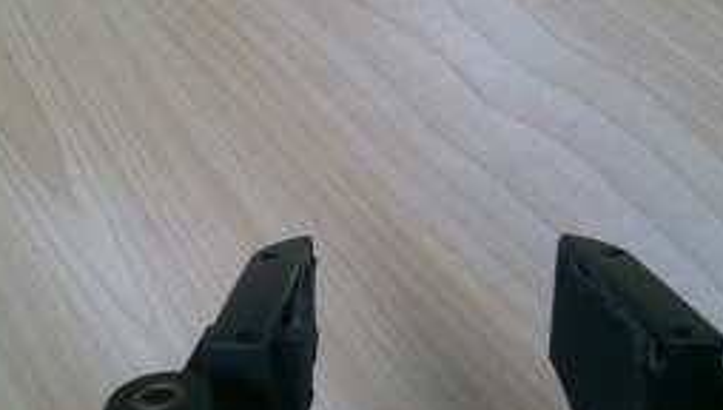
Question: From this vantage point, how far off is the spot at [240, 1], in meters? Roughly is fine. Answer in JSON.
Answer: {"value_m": 0.19}

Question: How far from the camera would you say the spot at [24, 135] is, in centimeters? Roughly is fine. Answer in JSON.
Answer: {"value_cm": 19}

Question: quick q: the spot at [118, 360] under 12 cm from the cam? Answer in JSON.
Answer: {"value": false}

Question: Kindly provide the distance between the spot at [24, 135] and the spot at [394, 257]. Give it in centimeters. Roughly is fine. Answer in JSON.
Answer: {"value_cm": 12}

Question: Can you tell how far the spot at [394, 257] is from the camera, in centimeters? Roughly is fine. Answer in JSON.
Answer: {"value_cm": 16}

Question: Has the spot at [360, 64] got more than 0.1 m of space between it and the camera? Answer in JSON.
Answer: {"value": true}

